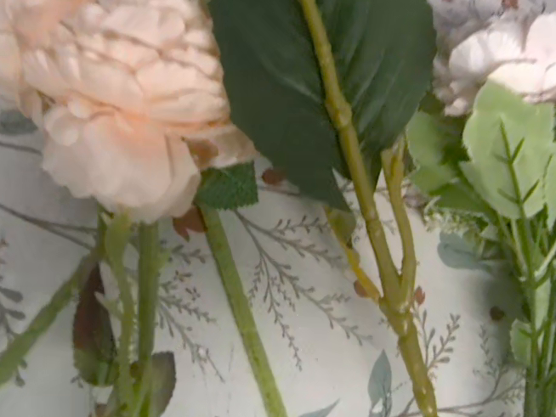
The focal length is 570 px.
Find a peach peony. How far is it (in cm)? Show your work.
Position in the image: (110, 78)
Endpoints: (40, 131), (201, 6)
Apparent size = √((201 - 40)² + (131 - 6)²) = 204 px
Physical size ≈ 6.0 cm
Distance from the camera = focal length × physical size / apparent size = 570 × 6.0 / 204 = 16.8 cm
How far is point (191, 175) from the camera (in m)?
0.180
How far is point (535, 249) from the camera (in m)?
0.236
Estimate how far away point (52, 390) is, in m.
0.194
